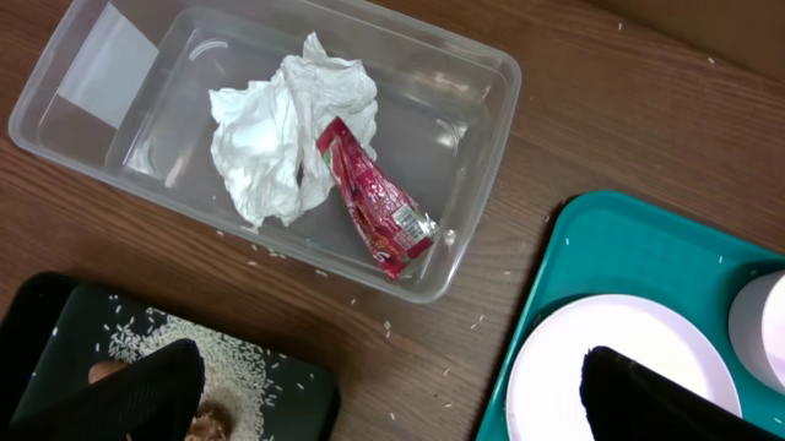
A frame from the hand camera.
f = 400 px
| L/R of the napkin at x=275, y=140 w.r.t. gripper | left |
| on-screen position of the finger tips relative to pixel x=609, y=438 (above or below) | above |
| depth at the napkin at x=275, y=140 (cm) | 35 |
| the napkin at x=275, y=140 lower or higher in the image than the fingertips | higher |
